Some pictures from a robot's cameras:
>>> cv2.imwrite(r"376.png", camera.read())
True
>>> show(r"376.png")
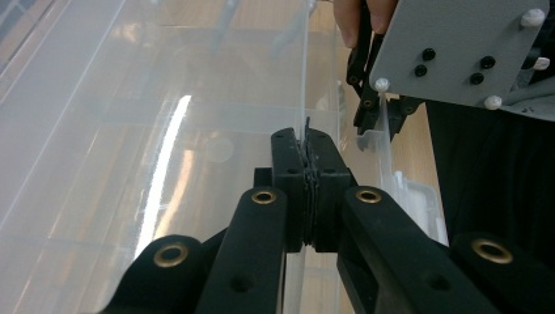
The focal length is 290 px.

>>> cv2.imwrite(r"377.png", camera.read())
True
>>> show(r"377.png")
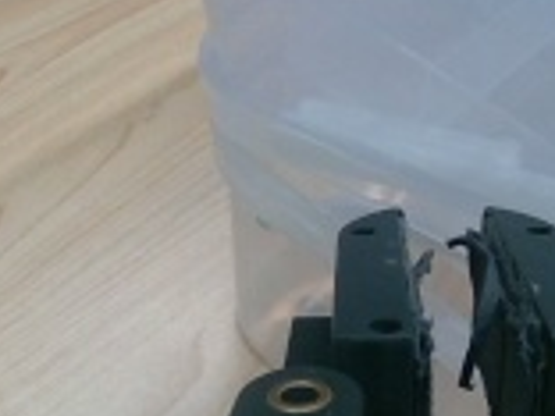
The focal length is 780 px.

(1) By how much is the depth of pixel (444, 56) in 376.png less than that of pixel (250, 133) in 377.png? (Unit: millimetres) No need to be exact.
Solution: 86 mm
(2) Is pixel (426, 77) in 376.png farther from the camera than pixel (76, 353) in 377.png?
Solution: no
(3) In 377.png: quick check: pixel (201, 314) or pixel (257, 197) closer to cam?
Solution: pixel (257, 197)
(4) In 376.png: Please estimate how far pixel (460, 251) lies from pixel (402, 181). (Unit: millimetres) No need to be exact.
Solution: 132 mm
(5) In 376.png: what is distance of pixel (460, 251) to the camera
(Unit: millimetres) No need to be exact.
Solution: 59 mm
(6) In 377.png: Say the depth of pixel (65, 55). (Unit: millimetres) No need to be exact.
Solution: 372 mm
